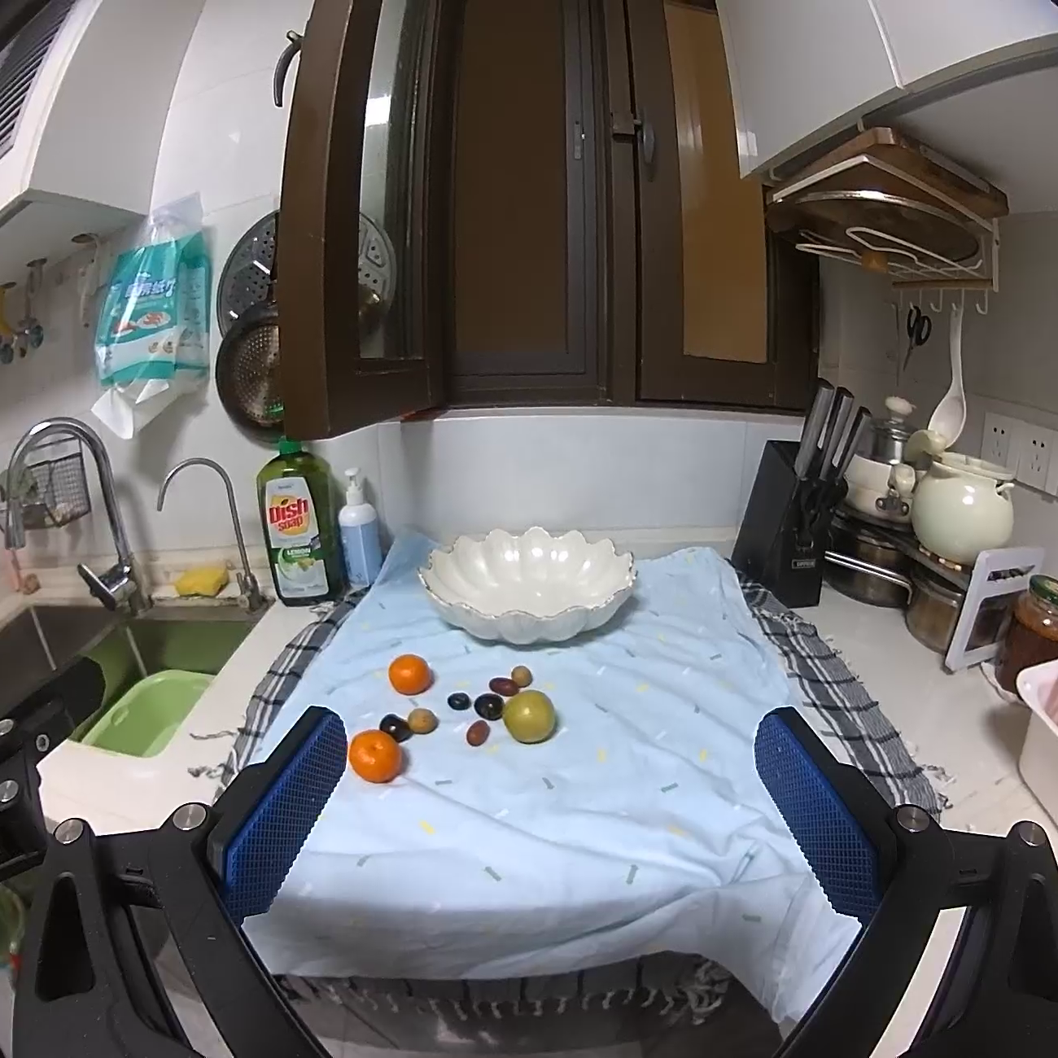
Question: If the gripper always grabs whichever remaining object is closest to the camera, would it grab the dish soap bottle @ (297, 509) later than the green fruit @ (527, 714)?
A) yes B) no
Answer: A

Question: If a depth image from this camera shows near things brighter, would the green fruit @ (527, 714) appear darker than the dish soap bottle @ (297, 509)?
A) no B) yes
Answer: A

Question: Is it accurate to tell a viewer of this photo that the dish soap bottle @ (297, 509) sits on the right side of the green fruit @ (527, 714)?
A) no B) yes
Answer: A

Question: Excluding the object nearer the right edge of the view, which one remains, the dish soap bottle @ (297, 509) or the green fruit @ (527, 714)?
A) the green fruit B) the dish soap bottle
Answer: B

